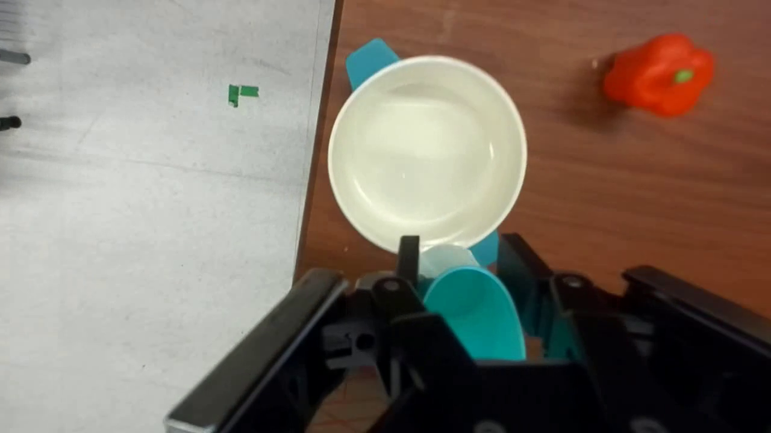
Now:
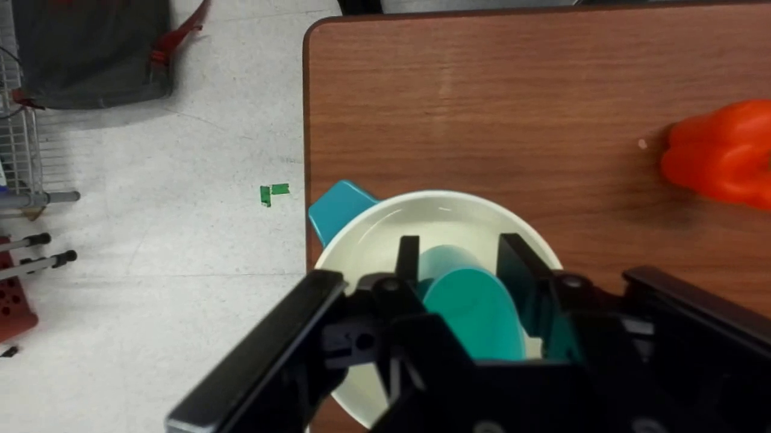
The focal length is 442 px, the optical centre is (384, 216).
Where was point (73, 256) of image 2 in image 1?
[17, 123]
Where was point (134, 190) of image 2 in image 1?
[92, 64]
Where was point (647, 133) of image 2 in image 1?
[599, 56]
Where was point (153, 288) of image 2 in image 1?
[103, 170]
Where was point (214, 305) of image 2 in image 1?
[166, 196]
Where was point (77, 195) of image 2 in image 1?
[27, 58]
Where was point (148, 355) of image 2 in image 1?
[91, 235]
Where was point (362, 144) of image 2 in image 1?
[385, 21]
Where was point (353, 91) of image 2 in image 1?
out of view
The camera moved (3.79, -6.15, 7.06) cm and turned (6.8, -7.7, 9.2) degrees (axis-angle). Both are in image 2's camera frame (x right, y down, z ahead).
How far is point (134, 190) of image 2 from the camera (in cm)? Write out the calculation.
Match in image 1: (92, 64)
Lens distortion: small
Corrected for the turn = (92, 64) rotated by (-6.8, 7.7, -9.2) degrees = (163, 168)
Parallax in x = 163 - 134 = 29 px
Pixels from centre = 163 - 384 = -221 px
Depth = (focal length × move right - pixels from centre × move ahead) / parallax = (442 × 3.79 - (-221) × 7.06) / 29 = (1675.18 - (-1560.26)) / 29 = 3235.44 / 29 = 111.6 cm
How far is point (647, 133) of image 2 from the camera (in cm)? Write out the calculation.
Match in image 1: (599, 56)
Lens distortion: small
Corrected for the turn = (599, 56) rotated by (-6.8, 7.7, -9.2) degrees = (641, 66)
Parallax in y = 66 - 133 = -67 px
Pixels from centre = 66 - 216 = -150 px
Depth = (focal length × move down - pixels from centre × move ahead) / parallax = (442 × (-6.15) - (-150) × 7.06) / (-67) = (-2718.3 - (-1059)) / (-67) = -1659.3 / (-67) = 24.8 cm
